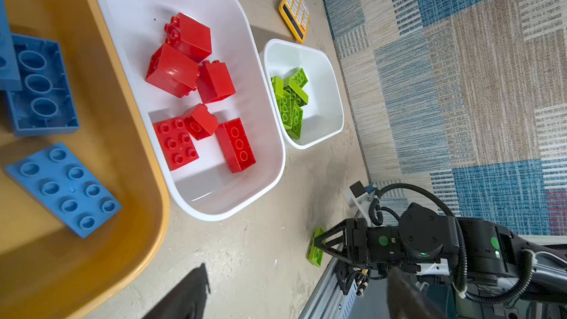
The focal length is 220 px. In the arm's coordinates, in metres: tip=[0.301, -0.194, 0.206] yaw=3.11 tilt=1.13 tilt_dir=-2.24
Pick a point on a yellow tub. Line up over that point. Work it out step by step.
Yellow tub: at (60, 273)
Going straight down, the gripper lands at: (133, 261)
Offset right in the picture ≈ -0.048 m
Offset up in the picture ≈ -0.005 m
Picture right, in the arm's axes = (cos(yaw), sin(yaw)) = (cos(3.11), sin(3.11)) = (-1.000, 0.032)
Picture up, in the arm's axes = (-sin(yaw), cos(yaw)) = (-0.032, -1.000)
Move = offset right · picture right + offset up · picture up = -0.048 · (-1.000, 0.032) + (-0.005) · (-0.032, -1.000) = (0.048, 0.003) m
Target = tip + move = (0.301, -0.194) + (0.048, 0.003) = (0.349, -0.191) m
Distance to move = √(0.048² + 0.003²) = 0.048 m
Lined up before moving (within 0.02 m)? 0.048 ≥ 0.02, so no
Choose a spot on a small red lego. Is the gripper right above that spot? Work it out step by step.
Small red lego: at (230, 131)
Going straight down, the gripper lands at: (133, 261)
Offset right in the picture ≈ 0.070 m
Offset up in the picture ≈ 0.144 m
Picture right, in the arm's axes = (cos(yaw), sin(yaw)) = (cos(3.11), sin(3.11)) = (-1.000, 0.032)
Picture up, in the arm's axes = (-sin(yaw), cos(yaw)) = (-0.032, -1.000)
Move = offset right · picture right + offset up · picture up = 0.070 · (-1.000, 0.032) + 0.144 · (-0.032, -1.000) = (-0.075, -0.142) m
Target = tip + move = (0.301, -0.194) + (-0.075, -0.142) = (0.226, -0.336) m
Distance to move = √((-0.075)² + (-0.142)²) = 0.161 m
Lined up (within 0.02 m)? 0.161 ≥ 0.02, so no
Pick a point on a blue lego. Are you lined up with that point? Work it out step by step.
Blue lego: at (51, 174)
Going straight down, the gripper lands at: (133, 261)
Offset right in the picture ≈ -0.071 m
Offset up in the picture ≈ 0.060 m
Picture right, in the arm's axes = (cos(yaw), sin(yaw)) = (cos(3.11), sin(3.11)) = (-1.000, 0.032)
Picture up, in the arm's axes = (-sin(yaw), cos(yaw)) = (-0.032, -1.000)
Move = offset right · picture right + offset up · picture up = -0.071 · (-1.000, 0.032) + 0.060 · (-0.032, -1.000) = (0.069, -0.062) m
Target = tip + move = (0.301, -0.194) + (0.069, -0.062) = (0.370, -0.256) m
Distance to move = √(0.069² + (-0.062)²) = 0.093 m
Lined up (within 0.02 m)? 0.093 ≥ 0.02, so no
